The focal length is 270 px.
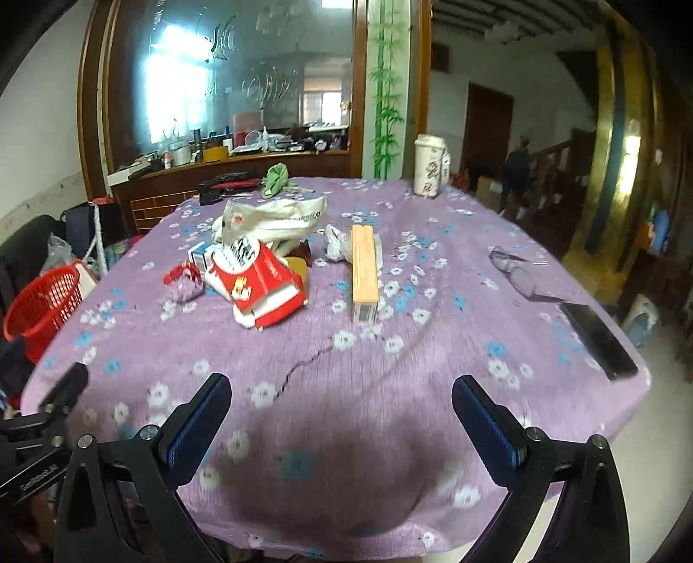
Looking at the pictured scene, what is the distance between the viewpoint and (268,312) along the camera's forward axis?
256mm

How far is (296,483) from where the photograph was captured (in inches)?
5.55

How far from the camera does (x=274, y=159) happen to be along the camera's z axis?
0.884 m

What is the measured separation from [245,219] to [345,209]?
0.354 metres

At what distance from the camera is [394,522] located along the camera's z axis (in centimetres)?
12.3

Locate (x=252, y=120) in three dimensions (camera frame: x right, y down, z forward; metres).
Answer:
(-0.387, -0.776, 0.919)

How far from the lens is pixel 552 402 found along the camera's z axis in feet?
0.596

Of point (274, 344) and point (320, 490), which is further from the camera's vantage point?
point (274, 344)

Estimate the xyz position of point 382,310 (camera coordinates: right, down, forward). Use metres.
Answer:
(0.045, 0.013, 0.295)

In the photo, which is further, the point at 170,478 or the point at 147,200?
the point at 147,200

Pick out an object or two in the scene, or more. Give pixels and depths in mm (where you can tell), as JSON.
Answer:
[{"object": "red mesh basket", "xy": [41, 303]}, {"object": "orange box", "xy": [364, 267], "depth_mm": 263}, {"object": "black phone", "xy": [600, 340]}, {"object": "white lidded cup", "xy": [429, 167], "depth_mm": 648}, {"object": "green cloth", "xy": [276, 178], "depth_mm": 681}, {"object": "crumpled red wrapper", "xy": [184, 280], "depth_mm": 288}]

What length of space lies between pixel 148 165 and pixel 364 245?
48.81 inches

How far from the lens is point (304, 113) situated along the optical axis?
0.928 meters

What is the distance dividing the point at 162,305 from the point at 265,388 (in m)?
0.199

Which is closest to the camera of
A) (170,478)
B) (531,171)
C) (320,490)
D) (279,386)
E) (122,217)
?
(170,478)

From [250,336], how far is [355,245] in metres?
0.144

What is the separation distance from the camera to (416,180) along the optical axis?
0.695 m

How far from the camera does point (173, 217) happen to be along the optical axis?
21.35 inches
